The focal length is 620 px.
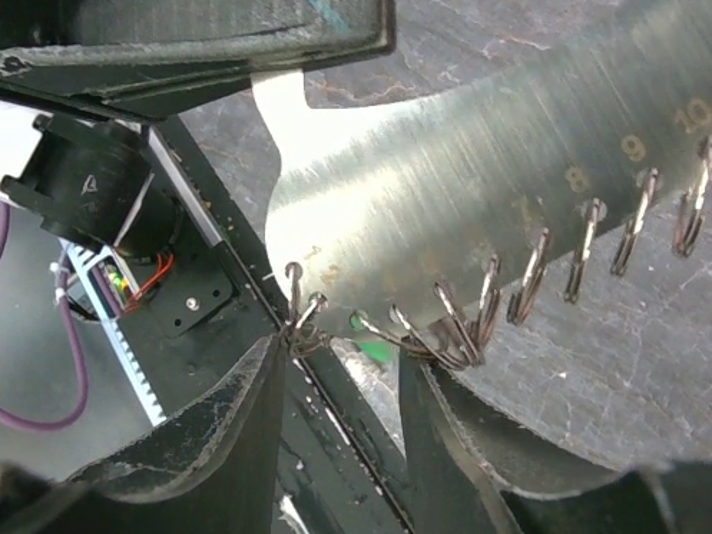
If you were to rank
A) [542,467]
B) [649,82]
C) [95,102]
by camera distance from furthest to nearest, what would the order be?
[95,102] → [649,82] → [542,467]

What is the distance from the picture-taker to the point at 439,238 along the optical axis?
11.9 cm

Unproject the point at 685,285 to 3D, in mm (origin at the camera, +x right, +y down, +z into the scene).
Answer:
(225, 13, 422)

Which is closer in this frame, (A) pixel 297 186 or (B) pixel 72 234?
(A) pixel 297 186

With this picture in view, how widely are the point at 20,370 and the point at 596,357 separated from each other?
18.69 inches

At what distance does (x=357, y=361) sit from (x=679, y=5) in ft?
1.261

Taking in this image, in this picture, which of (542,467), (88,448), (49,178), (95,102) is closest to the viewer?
(542,467)

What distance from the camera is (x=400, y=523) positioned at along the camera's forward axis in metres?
0.425

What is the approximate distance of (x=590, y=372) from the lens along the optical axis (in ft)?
1.384

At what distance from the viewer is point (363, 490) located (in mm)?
437

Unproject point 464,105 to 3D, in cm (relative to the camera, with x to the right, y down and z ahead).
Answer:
(2.0, -3.0, 11.7)

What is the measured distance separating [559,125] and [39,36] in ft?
0.364

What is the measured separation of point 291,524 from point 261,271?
19.8 centimetres

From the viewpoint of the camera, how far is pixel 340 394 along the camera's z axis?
1.517 ft

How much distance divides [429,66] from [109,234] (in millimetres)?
290

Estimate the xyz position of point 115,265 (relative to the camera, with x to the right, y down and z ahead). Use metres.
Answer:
(-0.213, -0.001, 0.543)

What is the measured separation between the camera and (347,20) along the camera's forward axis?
117 mm

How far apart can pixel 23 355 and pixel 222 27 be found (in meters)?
0.509

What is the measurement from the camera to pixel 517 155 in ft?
0.369

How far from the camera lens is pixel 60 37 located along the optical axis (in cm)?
13.8

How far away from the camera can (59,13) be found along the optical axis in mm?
138

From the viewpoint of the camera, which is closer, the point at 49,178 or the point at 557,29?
the point at 49,178
